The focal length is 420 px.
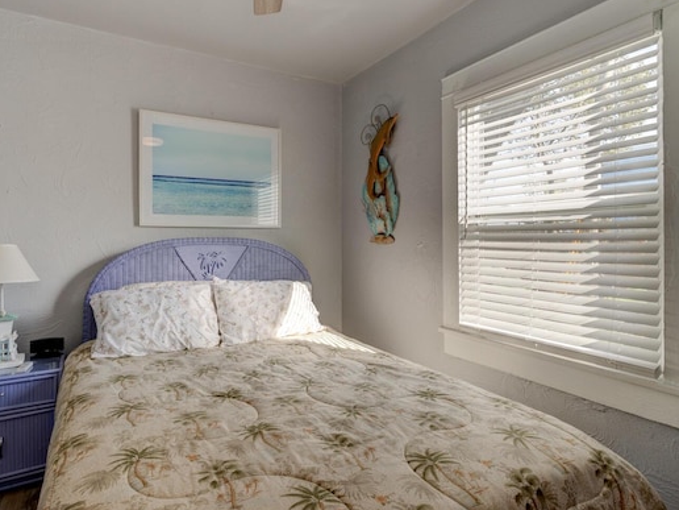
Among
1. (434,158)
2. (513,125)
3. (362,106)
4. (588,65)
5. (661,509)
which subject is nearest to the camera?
(661,509)

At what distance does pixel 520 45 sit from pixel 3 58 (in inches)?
109

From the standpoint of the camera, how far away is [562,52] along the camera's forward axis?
1.83 m

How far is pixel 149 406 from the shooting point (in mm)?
1432

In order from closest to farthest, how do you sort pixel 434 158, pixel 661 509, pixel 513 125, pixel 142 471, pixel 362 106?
pixel 142 471
pixel 661 509
pixel 513 125
pixel 434 158
pixel 362 106

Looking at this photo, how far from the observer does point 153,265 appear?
261 cm

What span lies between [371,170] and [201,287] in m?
1.41

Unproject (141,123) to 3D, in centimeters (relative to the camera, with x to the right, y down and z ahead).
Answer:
(-127, -84, 257)

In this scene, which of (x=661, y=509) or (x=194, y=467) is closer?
(x=194, y=467)

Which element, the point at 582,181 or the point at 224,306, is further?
the point at 224,306

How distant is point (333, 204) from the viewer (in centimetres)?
339

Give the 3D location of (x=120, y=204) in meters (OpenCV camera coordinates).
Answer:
(-1.39, -0.32, 2.56)

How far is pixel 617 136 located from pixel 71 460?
2115mm

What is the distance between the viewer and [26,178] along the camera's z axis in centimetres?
229

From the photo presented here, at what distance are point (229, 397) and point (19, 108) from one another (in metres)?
2.10

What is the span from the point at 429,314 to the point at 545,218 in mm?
927

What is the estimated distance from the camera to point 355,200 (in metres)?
3.24

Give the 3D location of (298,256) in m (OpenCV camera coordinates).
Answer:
(-0.33, 0.01, 3.22)

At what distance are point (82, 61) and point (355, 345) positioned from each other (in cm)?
237

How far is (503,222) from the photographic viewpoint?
214 cm

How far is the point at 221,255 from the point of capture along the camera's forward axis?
9.31 ft

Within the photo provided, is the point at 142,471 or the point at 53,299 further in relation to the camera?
the point at 53,299

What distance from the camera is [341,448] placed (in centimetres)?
118
